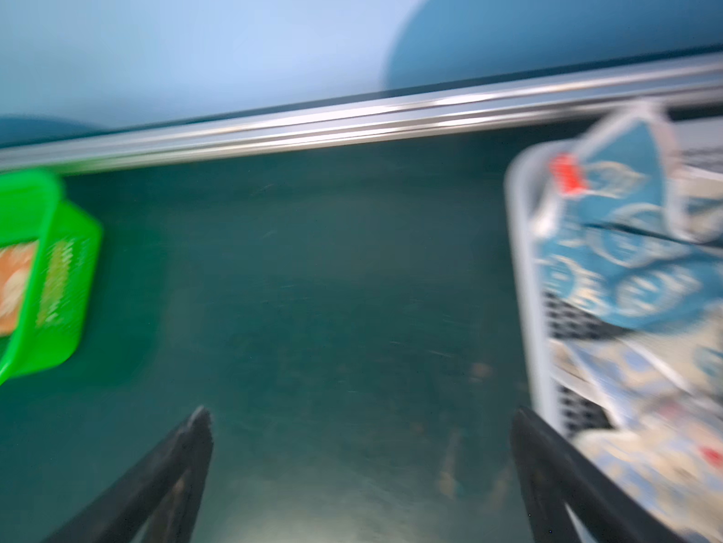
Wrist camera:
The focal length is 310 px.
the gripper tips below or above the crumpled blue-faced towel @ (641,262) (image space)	below
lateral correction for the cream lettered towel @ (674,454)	right
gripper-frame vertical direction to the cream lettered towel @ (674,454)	down
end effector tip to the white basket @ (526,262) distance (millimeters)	209
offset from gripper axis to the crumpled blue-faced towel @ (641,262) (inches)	right 10.4; down 1.9
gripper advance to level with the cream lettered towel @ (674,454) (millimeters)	79
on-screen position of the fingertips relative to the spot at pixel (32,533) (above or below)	above
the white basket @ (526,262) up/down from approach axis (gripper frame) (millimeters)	down 31
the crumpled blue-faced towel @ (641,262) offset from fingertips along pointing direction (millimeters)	181
